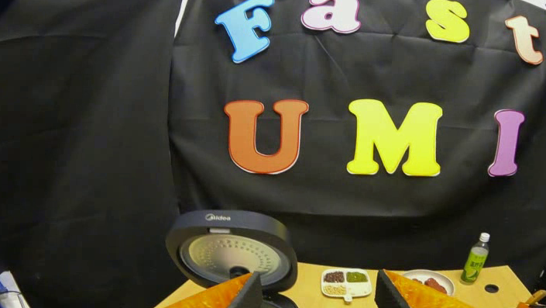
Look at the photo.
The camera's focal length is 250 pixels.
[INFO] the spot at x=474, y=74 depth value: 617 millimeters.
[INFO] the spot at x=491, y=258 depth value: 568 millimeters.
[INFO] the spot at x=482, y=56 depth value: 586 millimeters.
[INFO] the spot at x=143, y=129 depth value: 844 millimeters.
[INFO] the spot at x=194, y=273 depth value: 405 millimeters.
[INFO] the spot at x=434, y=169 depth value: 705 millimeters.
